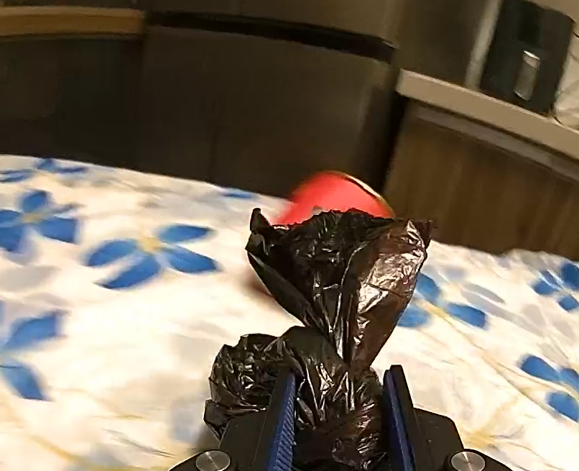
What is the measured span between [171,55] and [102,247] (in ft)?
2.90

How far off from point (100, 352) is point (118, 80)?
1167 mm

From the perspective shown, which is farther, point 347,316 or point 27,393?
point 27,393

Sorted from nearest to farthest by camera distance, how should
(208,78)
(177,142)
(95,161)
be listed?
1. (208,78)
2. (177,142)
3. (95,161)

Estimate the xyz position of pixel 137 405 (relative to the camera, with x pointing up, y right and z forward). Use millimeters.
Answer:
(-73, -69, 176)

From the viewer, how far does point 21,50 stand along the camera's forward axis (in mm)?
859

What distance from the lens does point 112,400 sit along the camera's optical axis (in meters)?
0.17

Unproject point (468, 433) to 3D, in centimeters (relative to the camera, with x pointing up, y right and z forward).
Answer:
(-9.8, 8.7, 18.9)

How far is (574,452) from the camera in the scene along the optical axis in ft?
0.58

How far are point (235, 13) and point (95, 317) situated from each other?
83.9cm

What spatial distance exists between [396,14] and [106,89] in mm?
839

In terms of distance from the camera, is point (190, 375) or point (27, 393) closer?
point (27, 393)

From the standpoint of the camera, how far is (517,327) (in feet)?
1.02

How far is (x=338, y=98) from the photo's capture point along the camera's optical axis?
0.79 meters

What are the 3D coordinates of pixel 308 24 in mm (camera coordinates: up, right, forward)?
(410, 27, 784)

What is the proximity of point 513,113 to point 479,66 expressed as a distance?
56.8 centimetres

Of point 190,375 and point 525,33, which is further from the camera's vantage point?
point 525,33

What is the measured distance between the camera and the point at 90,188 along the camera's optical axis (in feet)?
1.25

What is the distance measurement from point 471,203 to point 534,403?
0.67m

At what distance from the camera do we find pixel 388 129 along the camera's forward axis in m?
0.87

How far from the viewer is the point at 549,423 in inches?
7.71

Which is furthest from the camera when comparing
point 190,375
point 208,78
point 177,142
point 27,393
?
point 177,142

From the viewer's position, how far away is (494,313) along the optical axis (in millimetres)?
319
